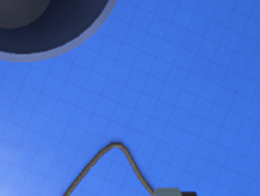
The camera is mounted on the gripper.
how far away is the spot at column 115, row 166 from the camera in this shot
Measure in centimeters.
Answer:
29.2 centimeters
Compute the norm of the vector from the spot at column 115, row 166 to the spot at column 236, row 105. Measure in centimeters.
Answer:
7.9 centimeters
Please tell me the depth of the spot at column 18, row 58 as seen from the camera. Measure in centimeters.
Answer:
18.4 centimeters
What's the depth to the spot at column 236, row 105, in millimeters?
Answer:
310 millimeters
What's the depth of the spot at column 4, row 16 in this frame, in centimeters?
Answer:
26.1 centimeters
